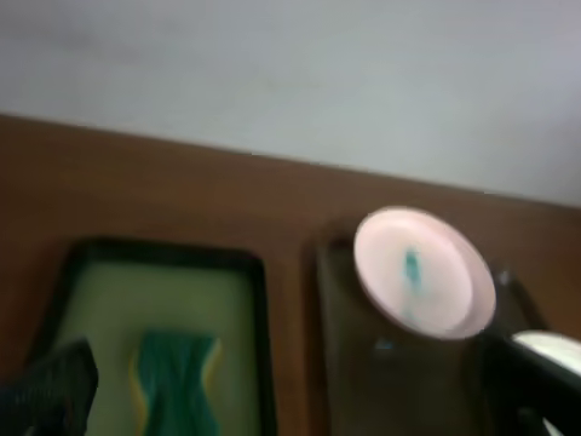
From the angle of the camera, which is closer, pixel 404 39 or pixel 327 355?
pixel 327 355

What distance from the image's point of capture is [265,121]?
614 mm

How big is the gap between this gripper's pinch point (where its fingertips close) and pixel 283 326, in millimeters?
327

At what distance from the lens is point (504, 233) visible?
65.9cm

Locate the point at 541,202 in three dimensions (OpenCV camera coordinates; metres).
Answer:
(0.499, -0.030, 0.773)

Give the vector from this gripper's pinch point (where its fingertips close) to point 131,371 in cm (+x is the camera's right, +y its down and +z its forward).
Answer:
(-12.7, 8.9, 21.9)

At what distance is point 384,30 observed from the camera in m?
0.538

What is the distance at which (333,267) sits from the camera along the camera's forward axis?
0.496 m

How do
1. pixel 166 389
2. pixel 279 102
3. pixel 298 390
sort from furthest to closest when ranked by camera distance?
pixel 279 102, pixel 298 390, pixel 166 389

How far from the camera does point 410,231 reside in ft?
1.806

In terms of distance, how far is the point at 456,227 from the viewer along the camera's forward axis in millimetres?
634

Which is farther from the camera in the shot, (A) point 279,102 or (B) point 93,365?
(A) point 279,102

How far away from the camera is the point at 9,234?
0.411 m

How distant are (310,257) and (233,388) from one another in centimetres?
20.0

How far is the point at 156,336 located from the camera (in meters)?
0.333

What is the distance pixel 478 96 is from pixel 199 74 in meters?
0.430

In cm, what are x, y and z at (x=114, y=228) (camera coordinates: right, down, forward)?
(-20.4, 1.2, 45.4)

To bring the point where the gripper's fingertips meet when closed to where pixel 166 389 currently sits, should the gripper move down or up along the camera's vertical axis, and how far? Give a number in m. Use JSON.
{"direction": "down", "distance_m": 0.100}

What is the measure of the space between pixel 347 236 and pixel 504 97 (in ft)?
1.139

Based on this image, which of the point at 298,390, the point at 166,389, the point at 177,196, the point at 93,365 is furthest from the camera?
the point at 177,196

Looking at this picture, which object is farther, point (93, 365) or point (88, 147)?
point (88, 147)

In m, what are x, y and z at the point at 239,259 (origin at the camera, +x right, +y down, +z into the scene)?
(-0.055, 0.044, 0.418)

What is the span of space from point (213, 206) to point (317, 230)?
5.68 inches

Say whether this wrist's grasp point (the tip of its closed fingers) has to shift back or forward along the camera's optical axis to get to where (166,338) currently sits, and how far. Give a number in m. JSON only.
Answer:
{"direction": "forward", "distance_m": 0.238}

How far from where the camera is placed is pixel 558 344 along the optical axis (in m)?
0.444

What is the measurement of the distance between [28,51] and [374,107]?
48.9 centimetres

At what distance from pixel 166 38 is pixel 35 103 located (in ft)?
0.714
